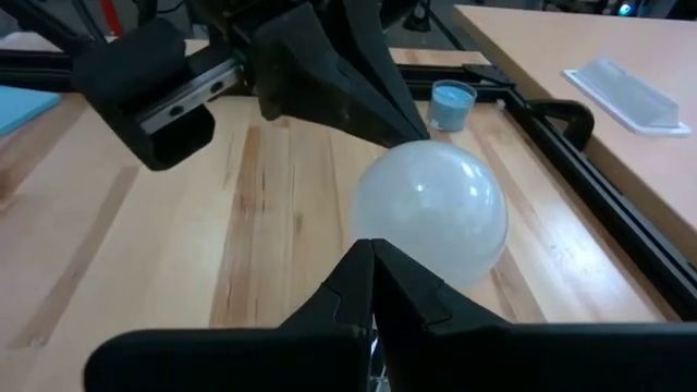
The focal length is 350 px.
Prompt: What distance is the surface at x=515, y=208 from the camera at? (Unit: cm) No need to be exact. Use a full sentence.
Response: In this image, the depth of the surface at x=515, y=208 is roughly 33 cm.

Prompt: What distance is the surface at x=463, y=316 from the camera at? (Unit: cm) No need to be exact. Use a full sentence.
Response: In this image, the depth of the surface at x=463, y=316 is roughly 6 cm.

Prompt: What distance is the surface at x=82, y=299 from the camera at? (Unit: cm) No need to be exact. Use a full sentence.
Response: In this image, the depth of the surface at x=82, y=299 is roughly 23 cm.

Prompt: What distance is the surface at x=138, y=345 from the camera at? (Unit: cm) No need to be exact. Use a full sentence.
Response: In this image, the depth of the surface at x=138, y=345 is roughly 3 cm.

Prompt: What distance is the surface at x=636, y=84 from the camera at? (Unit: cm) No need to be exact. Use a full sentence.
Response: In this image, the depth of the surface at x=636, y=84 is roughly 47 cm.

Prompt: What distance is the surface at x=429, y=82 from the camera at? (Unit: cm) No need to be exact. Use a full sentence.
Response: In this image, the depth of the surface at x=429, y=82 is roughly 47 cm.

